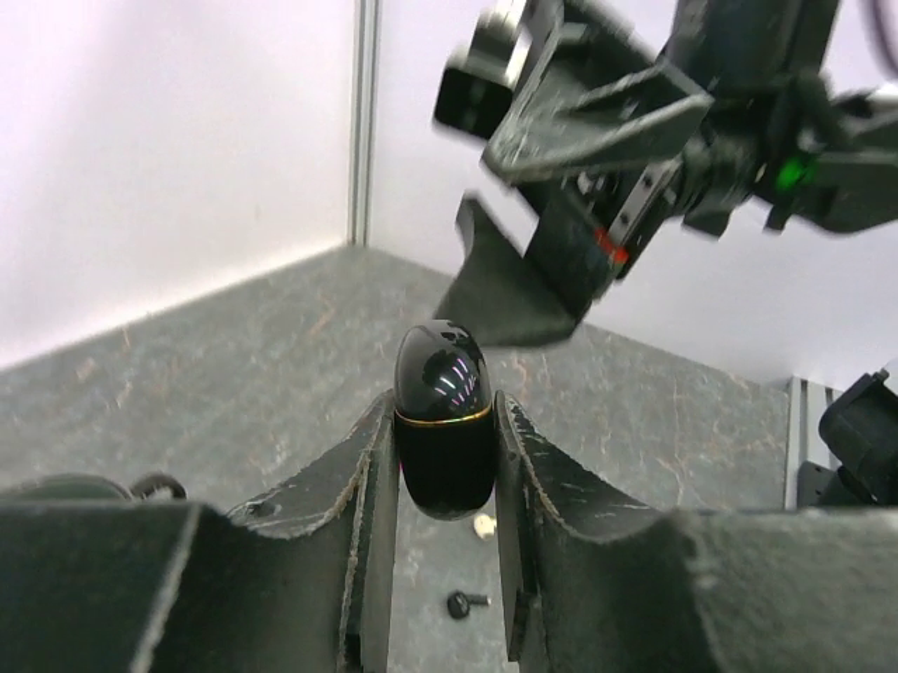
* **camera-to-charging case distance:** 0.121 m
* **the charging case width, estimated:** 0.023 m
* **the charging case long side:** 0.048 m
